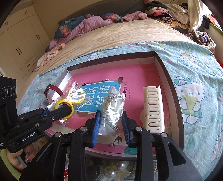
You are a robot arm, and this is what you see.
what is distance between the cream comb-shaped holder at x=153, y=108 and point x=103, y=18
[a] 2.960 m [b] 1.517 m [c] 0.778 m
b

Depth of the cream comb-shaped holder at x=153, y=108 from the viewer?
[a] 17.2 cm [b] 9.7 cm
b

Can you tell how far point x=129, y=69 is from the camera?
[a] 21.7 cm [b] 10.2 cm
a

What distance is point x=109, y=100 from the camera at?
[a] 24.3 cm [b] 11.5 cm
b

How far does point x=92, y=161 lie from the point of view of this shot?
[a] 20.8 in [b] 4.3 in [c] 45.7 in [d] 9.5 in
b

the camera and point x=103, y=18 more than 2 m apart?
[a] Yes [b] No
b

